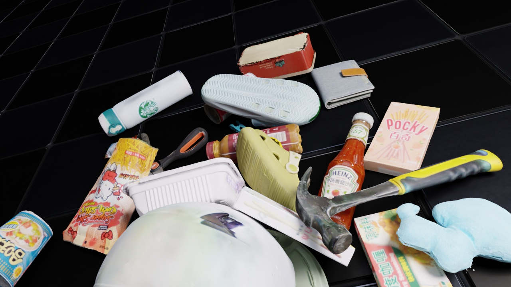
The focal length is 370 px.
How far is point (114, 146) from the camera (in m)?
0.78
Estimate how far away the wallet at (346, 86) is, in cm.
77.5
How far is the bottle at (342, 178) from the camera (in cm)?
56.8
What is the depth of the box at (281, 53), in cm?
85.5
